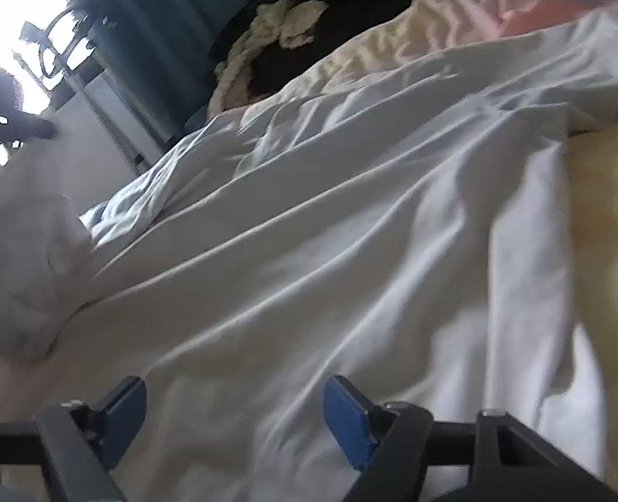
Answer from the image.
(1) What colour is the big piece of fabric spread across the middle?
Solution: The big piece of fabric is white, looking a little grey in the dim light.
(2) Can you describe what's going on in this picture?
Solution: A large, wrinkled piece of pale fabric is spread out in front of a two-fingered gripper, with more rumpled cloth behind it. At the upper left, bright light comes in near some dark equipment, and a dark curtain-like drape hangs in the background.
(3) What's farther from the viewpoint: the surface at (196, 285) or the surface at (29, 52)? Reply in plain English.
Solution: Between the surface at (196, 285) and the surface at (29, 52), the object deeper in the scene is the surface at (29, 52).
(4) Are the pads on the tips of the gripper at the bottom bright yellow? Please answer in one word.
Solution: Blue.
